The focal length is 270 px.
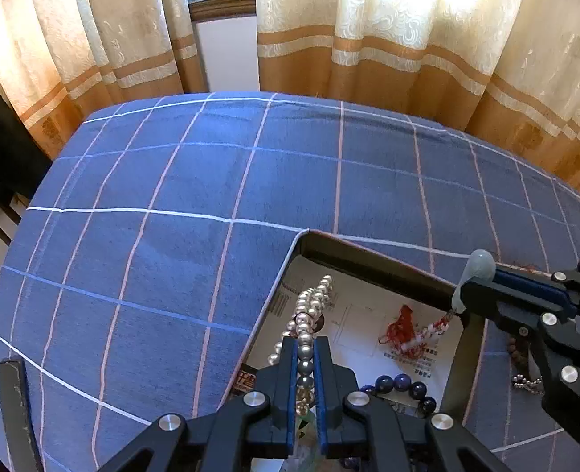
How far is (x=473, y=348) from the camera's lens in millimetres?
150

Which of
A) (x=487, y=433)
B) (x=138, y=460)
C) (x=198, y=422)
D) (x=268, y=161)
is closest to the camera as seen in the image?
(x=138, y=460)

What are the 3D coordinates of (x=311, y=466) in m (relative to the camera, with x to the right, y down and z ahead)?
(0.012, 0.150, 0.133)

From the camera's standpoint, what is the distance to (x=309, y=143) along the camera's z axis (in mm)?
287

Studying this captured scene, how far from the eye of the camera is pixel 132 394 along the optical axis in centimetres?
16.3

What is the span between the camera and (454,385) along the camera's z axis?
15.4 cm

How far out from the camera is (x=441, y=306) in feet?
0.62

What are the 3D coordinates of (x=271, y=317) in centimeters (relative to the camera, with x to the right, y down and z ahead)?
(-1.4, 5.8, 19.2)

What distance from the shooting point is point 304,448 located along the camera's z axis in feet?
0.48

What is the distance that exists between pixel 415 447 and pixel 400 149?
29.7 cm

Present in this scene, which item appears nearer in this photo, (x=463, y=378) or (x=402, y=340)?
(x=463, y=378)

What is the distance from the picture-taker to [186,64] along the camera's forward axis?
0.58 metres

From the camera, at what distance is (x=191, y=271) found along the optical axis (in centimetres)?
21.6

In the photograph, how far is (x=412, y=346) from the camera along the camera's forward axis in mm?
178

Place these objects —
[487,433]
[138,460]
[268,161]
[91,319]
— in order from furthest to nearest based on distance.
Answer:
[268,161] > [91,319] > [487,433] > [138,460]

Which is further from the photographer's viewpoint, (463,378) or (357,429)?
(463,378)

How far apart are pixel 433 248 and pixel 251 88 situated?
2.354 ft

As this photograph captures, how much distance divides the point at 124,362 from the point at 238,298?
112mm

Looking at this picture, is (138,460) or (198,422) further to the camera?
(198,422)

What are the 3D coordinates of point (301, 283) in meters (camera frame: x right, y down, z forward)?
(0.009, 0.036, 0.207)

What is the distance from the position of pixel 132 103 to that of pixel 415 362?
0.52 metres

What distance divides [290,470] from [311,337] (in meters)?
0.12

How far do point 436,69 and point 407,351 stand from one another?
0.70 metres
